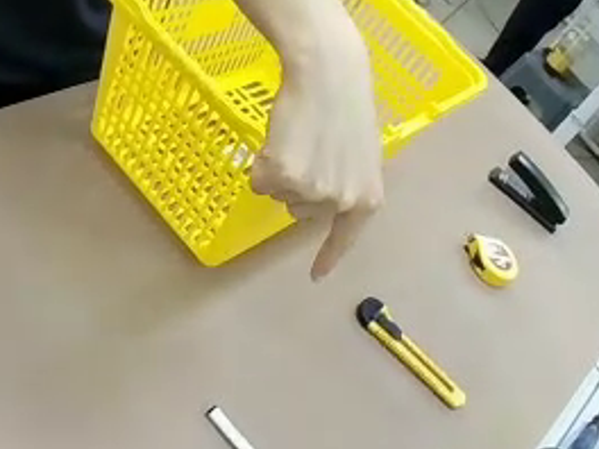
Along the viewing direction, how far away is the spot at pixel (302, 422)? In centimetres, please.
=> Depth: 71.0cm.
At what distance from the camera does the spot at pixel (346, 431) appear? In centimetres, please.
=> Somewhere near 72.9cm.
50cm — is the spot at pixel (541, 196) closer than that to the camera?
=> no
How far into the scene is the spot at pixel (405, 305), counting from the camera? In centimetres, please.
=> 87.1cm, roughly.
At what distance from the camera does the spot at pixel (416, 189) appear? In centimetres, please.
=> Close to 100.6cm.
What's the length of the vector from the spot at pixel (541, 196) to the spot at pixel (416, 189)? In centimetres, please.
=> roughly 20.5cm
